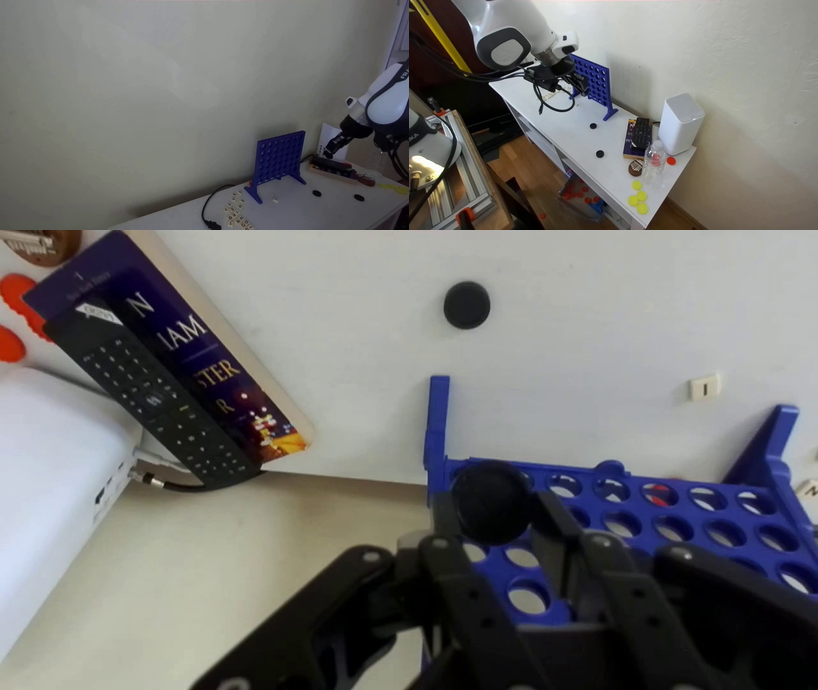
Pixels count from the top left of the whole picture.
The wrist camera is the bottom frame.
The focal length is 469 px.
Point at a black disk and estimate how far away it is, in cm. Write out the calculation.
Pixel: (491, 503)
Edges: (482, 461), (506, 542)
Span in the image = √((506 - 482)² + (542 - 461)²) = 84 px
Physical span ≈ 3.1 cm
Depth = focal length × physical span / span in the image = 469 × 3.1 / 84 = 17.3 cm
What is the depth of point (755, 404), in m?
0.354
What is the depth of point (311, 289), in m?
0.322
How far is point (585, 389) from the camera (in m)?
0.359
